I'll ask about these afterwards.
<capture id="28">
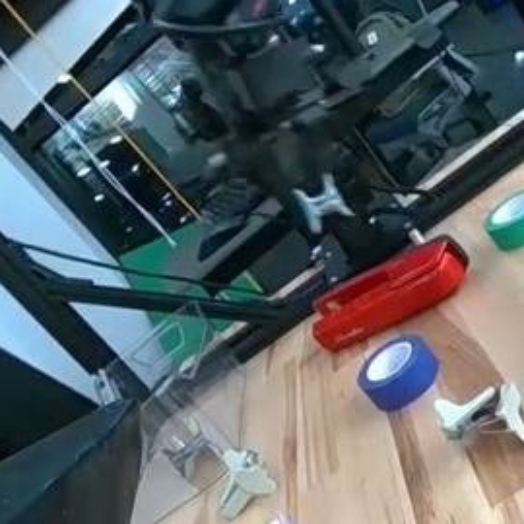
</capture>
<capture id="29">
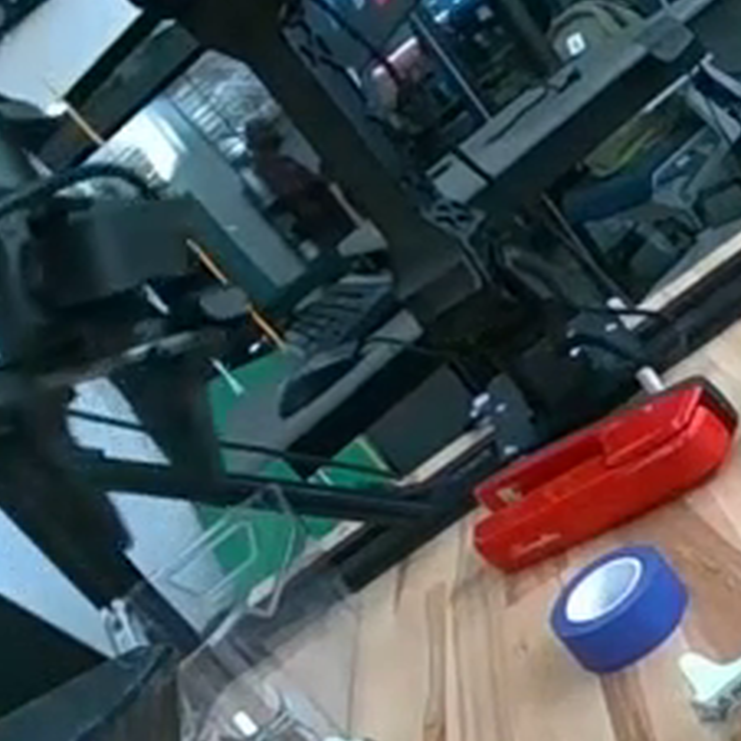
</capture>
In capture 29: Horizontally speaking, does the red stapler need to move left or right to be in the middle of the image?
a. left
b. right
a
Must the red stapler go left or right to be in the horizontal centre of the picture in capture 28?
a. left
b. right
a
